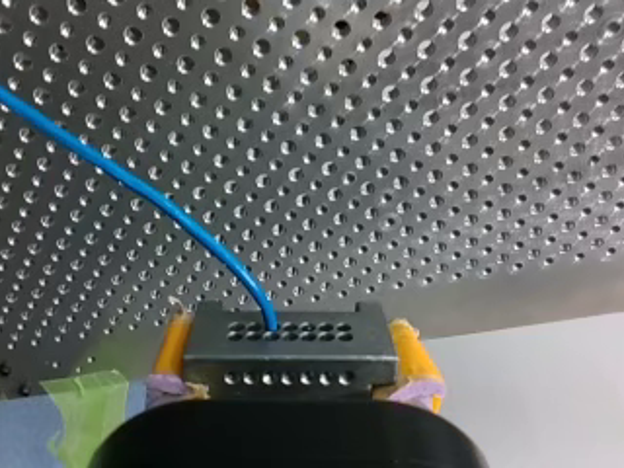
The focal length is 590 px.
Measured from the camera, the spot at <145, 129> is 32.4 centimetres away.
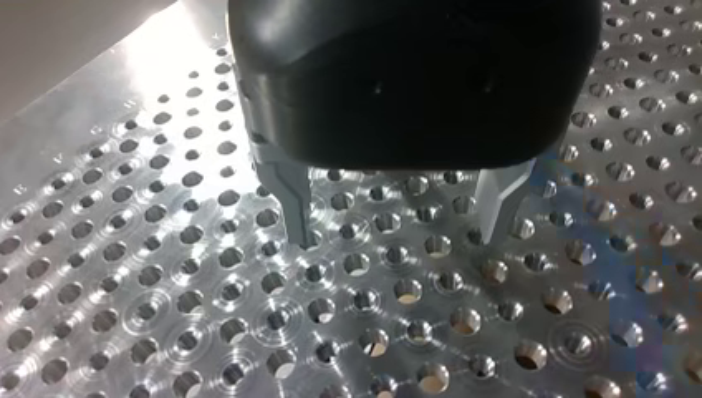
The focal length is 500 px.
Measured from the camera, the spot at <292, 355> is 15.3 centimetres away.
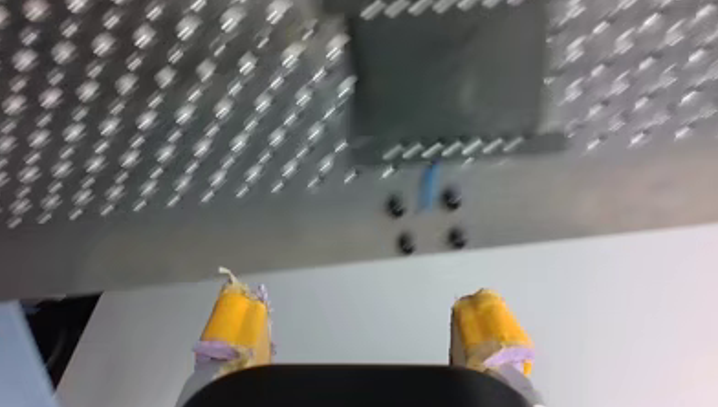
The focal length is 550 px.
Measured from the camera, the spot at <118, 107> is 26.5 centimetres away.
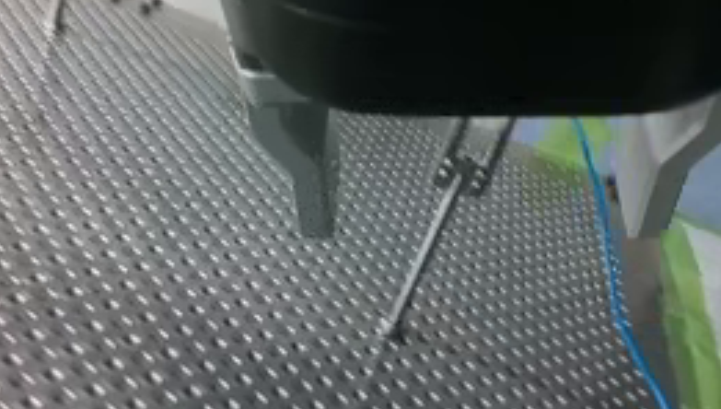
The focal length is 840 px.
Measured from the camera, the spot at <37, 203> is 50.8 centimetres away.
